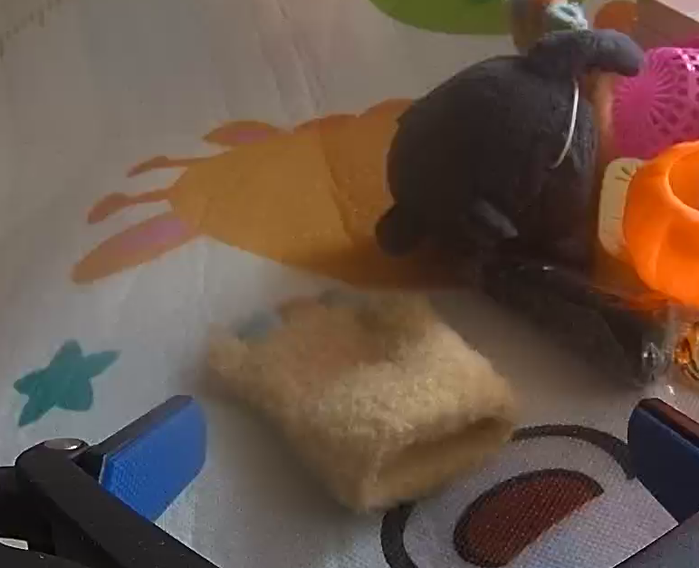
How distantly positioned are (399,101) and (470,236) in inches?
8.46

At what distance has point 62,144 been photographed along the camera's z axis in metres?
0.465

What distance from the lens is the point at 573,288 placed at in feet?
0.647

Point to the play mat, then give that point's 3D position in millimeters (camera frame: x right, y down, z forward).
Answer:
[141,95], at (-151, -132, 457)

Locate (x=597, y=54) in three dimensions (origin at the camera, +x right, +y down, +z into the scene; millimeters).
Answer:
(85, -79, 215)

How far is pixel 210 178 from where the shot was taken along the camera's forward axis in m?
0.351

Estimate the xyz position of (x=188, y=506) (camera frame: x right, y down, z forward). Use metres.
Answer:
(-0.047, 0.064, 0.184)

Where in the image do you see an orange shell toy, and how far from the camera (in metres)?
(675, 222), 0.171 metres

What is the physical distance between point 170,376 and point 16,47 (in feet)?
1.304

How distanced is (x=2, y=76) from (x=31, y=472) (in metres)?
0.506

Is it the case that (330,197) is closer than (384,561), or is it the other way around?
(384,561)

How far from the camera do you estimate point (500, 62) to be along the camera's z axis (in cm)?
22.0

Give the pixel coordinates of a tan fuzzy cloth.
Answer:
(363, 389)

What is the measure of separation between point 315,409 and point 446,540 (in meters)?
0.050

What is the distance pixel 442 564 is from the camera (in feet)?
0.531

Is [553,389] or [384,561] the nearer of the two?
[384,561]

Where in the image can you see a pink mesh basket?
[684,104]

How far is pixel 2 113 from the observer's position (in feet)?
1.581

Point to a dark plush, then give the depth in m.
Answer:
[494,158], 0.210 m

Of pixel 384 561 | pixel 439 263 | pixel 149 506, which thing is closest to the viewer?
pixel 149 506

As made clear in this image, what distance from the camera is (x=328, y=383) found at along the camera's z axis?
19.0cm

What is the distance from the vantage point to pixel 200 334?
24.4cm
